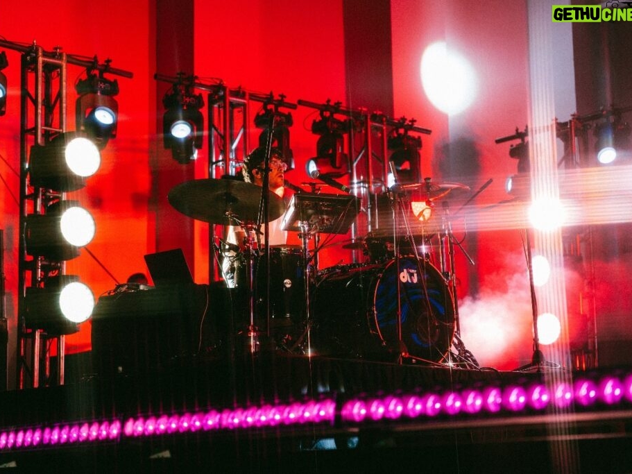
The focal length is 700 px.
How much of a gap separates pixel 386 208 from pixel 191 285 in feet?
5.45

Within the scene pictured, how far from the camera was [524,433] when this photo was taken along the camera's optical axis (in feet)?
7.25

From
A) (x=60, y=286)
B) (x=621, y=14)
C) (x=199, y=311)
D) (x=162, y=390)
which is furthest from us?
(x=621, y=14)

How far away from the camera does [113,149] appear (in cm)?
811

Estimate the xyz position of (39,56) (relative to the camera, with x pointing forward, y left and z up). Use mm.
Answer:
(6543, 2600, 1698)

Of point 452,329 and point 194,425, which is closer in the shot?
point 194,425

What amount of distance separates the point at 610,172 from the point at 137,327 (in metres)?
5.33

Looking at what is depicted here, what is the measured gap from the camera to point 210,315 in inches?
188

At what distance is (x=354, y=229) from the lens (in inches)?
311

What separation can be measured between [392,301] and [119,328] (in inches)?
77.8

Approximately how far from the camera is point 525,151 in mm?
7916

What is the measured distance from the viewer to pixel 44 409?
4.12 metres

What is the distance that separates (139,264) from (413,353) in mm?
4110

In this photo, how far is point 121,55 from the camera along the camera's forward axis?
27.5 ft

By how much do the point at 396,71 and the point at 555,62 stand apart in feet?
6.09

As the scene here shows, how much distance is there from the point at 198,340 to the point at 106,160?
4.06 m

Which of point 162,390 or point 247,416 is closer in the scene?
point 247,416

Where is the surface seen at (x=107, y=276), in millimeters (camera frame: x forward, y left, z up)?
(7837, 2351, -445)

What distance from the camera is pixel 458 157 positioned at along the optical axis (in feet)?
28.9

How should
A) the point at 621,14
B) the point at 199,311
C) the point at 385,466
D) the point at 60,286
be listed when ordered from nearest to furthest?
the point at 385,466
the point at 199,311
the point at 60,286
the point at 621,14

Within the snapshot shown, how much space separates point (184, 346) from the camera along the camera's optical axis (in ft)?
15.4

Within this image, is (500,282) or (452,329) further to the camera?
(500,282)

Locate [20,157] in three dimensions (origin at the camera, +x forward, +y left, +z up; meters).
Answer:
(6.73, 2.87, 0.77)
